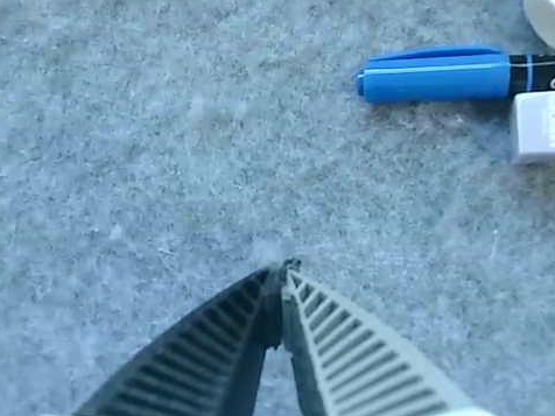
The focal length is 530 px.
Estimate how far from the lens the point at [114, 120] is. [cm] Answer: 18.4 cm.
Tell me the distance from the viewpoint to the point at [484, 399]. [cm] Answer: 13.7 cm.
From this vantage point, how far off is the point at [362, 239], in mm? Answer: 152 mm.
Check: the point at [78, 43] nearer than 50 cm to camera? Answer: Yes.
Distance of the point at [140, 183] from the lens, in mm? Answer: 178 mm.
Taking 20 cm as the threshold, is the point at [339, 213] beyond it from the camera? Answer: No.
